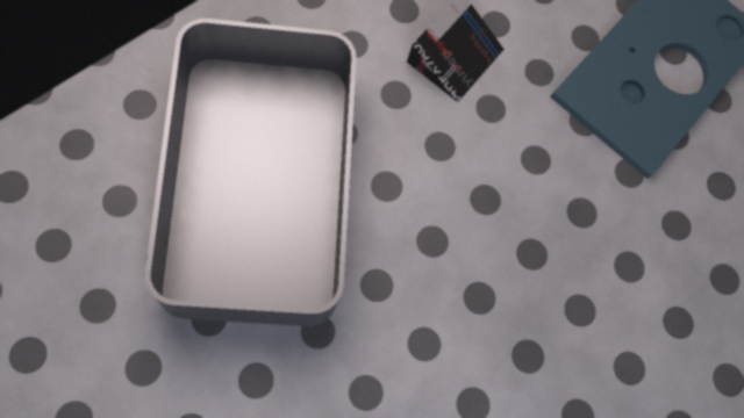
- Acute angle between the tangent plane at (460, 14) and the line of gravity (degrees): 61
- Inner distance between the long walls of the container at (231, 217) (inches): 4.3
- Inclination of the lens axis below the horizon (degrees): 72
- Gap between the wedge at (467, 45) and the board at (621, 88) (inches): 1.9
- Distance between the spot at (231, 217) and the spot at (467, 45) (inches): 8.4
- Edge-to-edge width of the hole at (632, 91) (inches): 0.8
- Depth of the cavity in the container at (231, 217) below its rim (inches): 2.0
